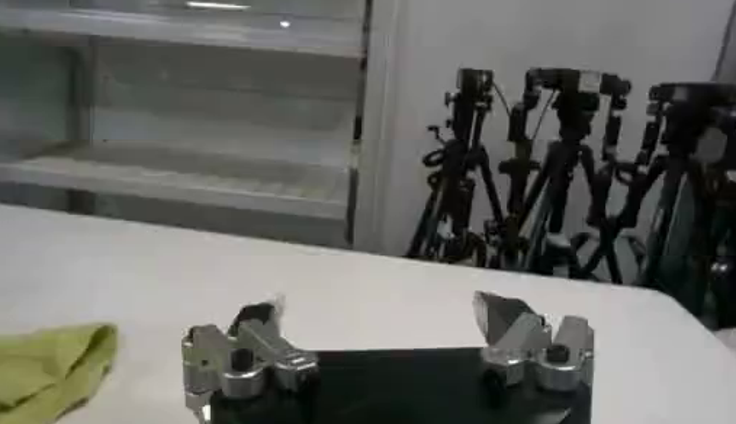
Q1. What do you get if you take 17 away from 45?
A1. Taking 17 away from 45 leaves 28.

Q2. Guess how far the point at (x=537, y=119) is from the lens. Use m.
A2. about 1.35 meters

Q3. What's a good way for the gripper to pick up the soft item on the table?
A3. Pinch a raised fold and lift gently

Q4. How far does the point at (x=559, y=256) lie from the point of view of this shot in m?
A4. about 1.24 meters

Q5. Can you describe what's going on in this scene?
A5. A gripper with two open metal fingers is held over a white table, with a crumpled yellow-green cloth off to the left. Behind the table are some mostly empty shelves and a group of black tripods standing against a pale wall.

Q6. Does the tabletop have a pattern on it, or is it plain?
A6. Plain, with no pattern

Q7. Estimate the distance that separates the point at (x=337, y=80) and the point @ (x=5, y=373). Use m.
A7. about 1.18 meters

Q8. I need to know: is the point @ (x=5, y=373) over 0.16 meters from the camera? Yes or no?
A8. yes

